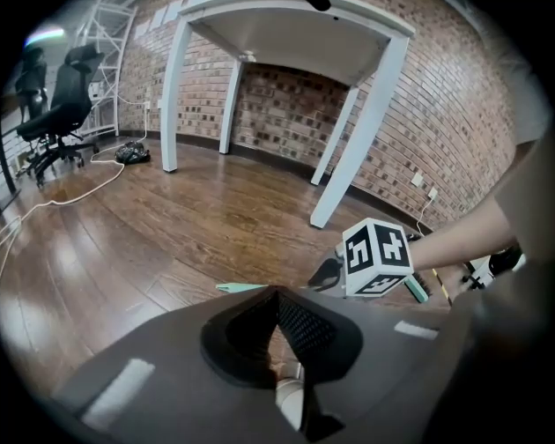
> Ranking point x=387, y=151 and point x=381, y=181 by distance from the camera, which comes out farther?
Point x=381, y=181.
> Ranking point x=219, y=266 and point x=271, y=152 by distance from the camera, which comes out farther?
Point x=271, y=152.
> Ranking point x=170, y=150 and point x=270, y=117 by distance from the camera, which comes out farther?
Point x=270, y=117.
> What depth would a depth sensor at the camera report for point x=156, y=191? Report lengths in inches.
Around 15.3 inches.
